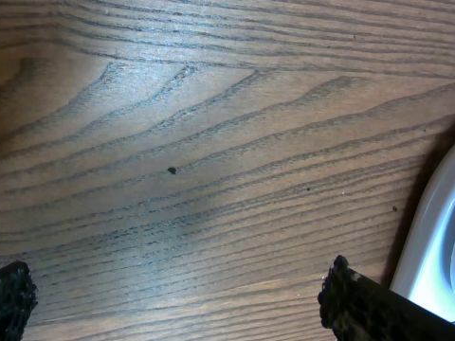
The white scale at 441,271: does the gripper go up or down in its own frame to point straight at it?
Go down.
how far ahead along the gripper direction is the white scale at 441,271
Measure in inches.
Roughly 3.2 inches ahead of the tips.
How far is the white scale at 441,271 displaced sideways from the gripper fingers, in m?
0.169 meters right or so.
